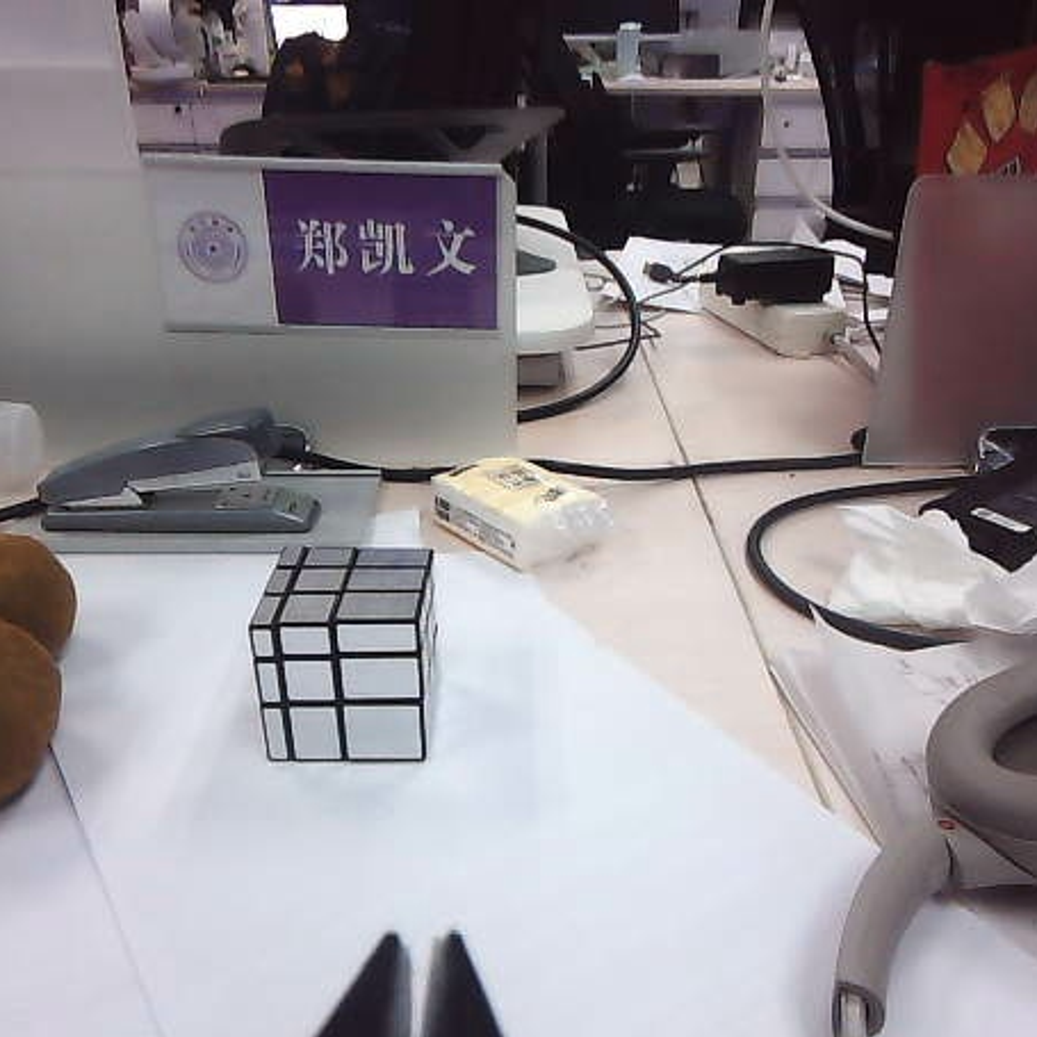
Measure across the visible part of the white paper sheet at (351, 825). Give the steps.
Real size ≈ 24.9 cm
Edges: (85, 825), (842, 825)
Size in the image = 842 − 85 = 757 px
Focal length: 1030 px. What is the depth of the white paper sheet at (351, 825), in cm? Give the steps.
Distance from the camera = focal length × real size ÷ size in the image = 1030 × 24.9 ÷ 757 = 33.9 cm
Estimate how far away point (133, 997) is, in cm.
28.4
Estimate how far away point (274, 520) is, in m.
0.526
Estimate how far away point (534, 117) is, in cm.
80.8
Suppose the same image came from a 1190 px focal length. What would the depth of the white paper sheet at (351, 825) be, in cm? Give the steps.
Distance from the camera = focal length × real size ÷ size in the image = 1190 × 24.9 ÷ 757 = 39.1 cm
